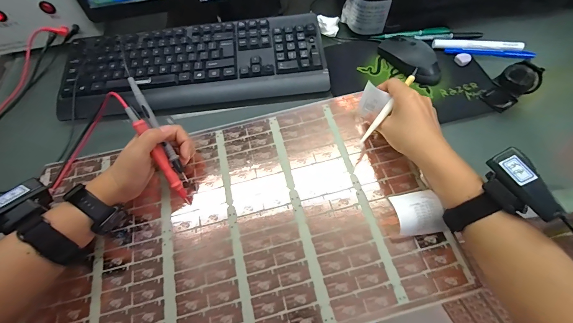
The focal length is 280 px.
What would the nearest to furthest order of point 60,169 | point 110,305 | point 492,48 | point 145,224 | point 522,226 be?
1. point 522,226
2. point 110,305
3. point 145,224
4. point 60,169
5. point 492,48

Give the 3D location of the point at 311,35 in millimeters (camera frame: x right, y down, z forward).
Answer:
(44, -216, 485)

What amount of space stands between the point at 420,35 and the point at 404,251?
1.258 feet

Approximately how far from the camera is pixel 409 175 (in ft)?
1.243

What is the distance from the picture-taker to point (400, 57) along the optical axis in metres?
0.458

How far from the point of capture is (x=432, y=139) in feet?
1.026

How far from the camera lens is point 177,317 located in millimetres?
314

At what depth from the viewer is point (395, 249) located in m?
0.338

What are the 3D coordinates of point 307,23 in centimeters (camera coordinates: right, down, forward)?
(3.6, -23.7, 48.6)

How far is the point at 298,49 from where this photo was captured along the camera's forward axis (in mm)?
465

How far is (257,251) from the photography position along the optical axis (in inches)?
13.52

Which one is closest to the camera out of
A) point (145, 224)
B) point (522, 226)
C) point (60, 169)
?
point (522, 226)

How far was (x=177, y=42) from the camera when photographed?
48.2cm

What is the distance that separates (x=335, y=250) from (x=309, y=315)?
0.077 m

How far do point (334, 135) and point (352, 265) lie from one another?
181 millimetres

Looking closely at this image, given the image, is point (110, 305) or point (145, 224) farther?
point (145, 224)

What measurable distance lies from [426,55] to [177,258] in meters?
0.470

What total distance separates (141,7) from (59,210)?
38.1 cm

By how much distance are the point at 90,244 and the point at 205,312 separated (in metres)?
0.170

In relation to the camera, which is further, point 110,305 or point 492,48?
point 492,48

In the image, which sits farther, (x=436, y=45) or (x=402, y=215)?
(x=436, y=45)

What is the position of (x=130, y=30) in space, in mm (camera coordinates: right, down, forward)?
(-299, -250, 540)

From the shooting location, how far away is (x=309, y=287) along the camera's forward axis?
0.322 metres
